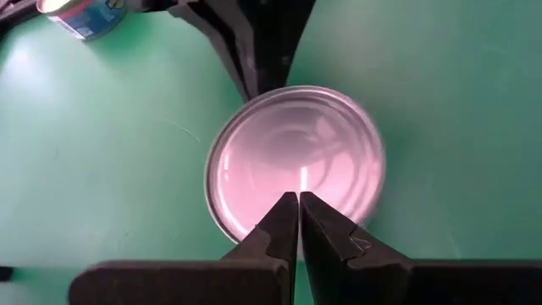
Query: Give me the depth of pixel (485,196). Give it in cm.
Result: I'd say 12.1 centimeters.
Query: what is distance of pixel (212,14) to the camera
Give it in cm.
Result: Pixel (212,14) sits about 14.2 centimeters away.
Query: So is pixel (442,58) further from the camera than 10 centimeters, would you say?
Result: yes
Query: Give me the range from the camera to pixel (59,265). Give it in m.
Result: Estimated at 0.190 meters.
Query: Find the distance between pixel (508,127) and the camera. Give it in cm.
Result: Estimated at 12.9 centimeters.
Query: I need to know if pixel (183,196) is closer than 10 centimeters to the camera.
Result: no
